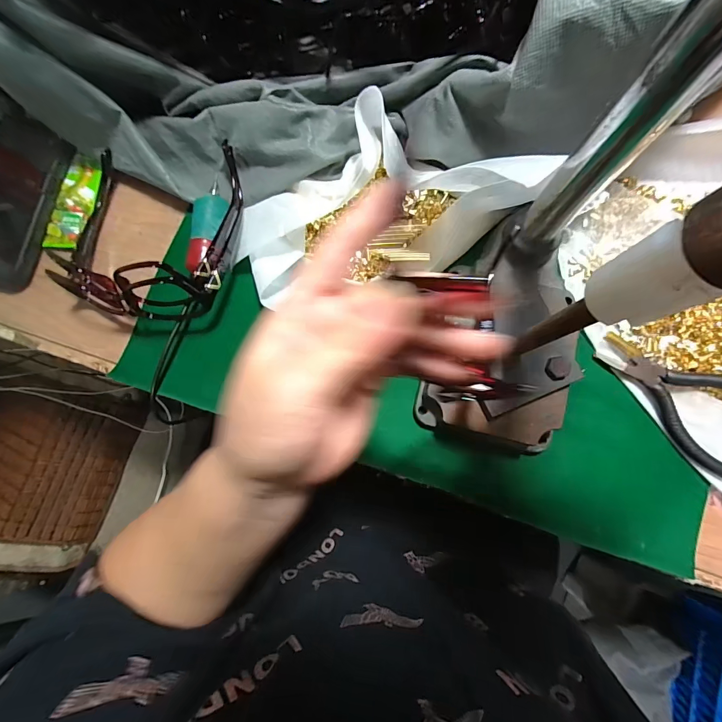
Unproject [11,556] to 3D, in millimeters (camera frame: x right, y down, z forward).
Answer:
(-652, 366, 661)

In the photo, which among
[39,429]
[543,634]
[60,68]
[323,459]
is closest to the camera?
[323,459]

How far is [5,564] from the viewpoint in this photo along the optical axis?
65.5 cm

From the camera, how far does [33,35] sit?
265 mm

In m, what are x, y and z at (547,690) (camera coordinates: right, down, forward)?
(0.114, 0.200, 0.216)

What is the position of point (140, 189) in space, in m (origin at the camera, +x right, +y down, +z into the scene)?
(-0.220, -0.171, 0.353)

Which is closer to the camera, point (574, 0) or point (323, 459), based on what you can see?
point (323, 459)

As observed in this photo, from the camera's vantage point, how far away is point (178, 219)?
0.356 meters

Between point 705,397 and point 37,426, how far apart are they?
101.2 cm

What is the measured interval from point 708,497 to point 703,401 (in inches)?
3.19

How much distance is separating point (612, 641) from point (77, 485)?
3.654 ft

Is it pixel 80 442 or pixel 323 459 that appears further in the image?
pixel 80 442

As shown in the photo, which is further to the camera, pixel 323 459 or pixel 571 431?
pixel 571 431

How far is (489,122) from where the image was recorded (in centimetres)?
27.1

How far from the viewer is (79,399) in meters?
0.703

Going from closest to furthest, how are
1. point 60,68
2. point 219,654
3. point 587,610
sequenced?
point 219,654 < point 60,68 < point 587,610

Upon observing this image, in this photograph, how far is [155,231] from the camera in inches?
13.85

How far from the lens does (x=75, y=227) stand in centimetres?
34.5

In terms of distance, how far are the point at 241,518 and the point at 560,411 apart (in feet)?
0.798

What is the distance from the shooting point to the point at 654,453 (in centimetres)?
30.1

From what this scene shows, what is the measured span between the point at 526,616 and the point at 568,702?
5.4 cm

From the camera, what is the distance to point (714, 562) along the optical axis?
28.9cm

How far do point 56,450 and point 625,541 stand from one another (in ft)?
2.970
